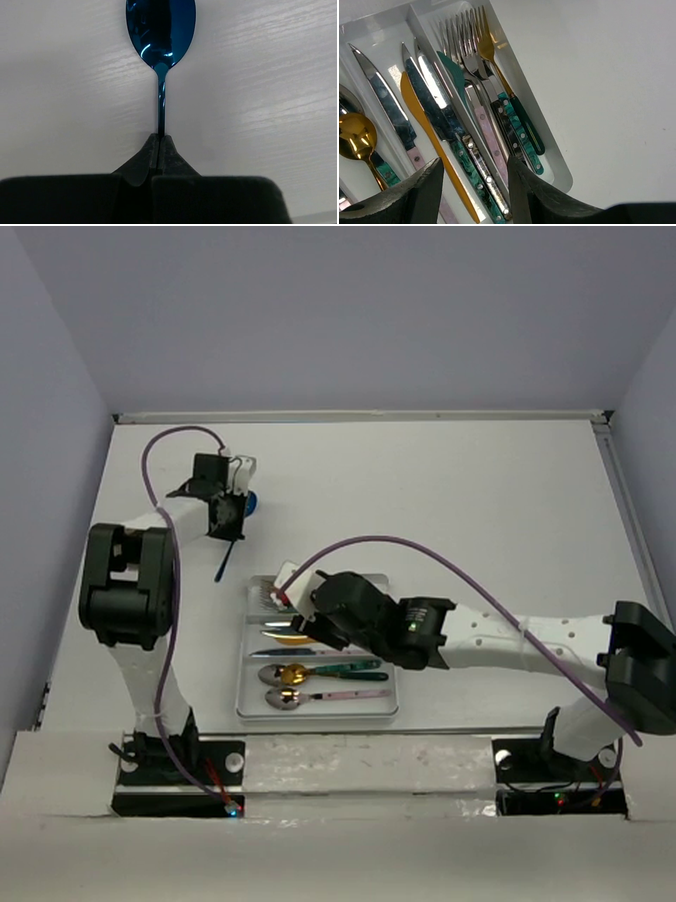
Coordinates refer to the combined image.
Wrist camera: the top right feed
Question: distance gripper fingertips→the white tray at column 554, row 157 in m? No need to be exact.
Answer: Approximately 0.18 metres.

